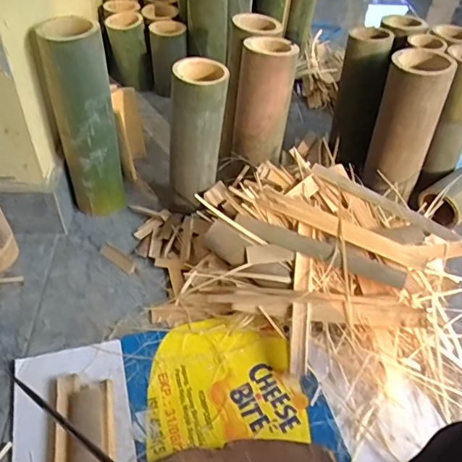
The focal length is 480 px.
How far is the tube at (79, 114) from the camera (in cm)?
80.3
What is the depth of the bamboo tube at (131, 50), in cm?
115.5
